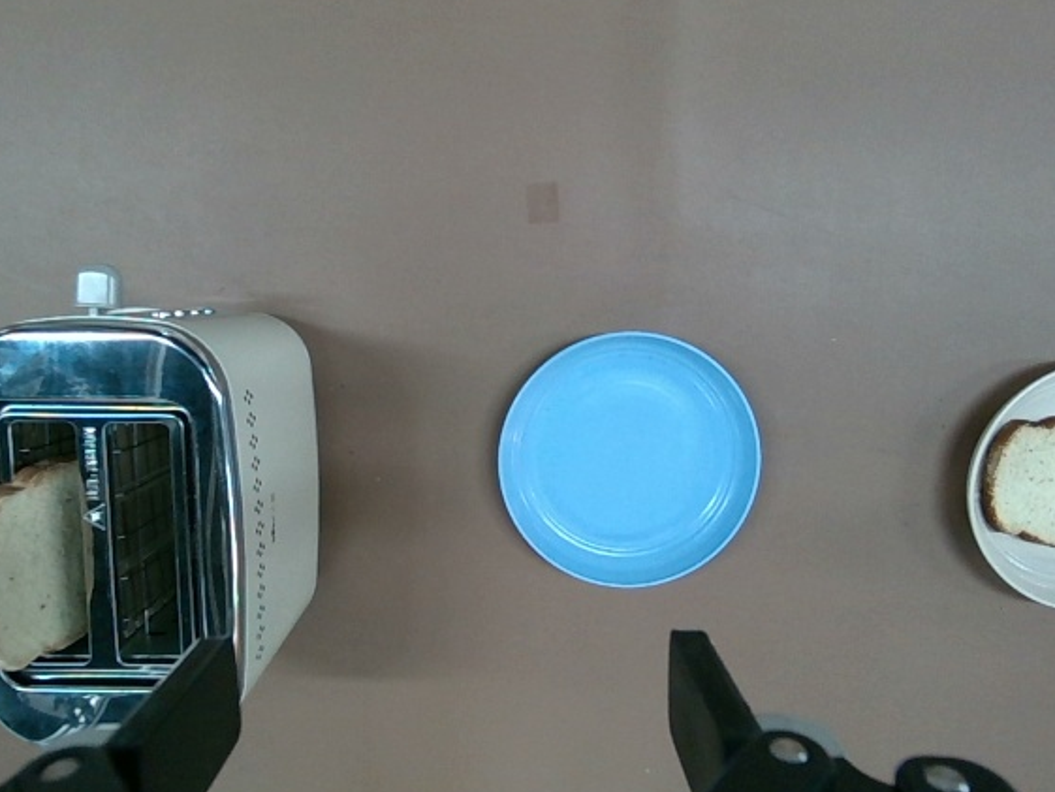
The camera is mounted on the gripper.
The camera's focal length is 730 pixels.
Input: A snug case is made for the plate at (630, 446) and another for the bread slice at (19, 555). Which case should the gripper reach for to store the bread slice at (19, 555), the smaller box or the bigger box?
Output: The smaller box.
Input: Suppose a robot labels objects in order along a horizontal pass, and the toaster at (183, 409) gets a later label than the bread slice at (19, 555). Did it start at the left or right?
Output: Left.
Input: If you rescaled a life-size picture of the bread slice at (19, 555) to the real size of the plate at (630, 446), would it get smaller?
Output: No.
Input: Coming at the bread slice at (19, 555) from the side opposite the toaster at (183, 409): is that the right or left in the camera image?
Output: Left.
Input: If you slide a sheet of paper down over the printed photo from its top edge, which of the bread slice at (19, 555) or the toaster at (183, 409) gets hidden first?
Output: The toaster.
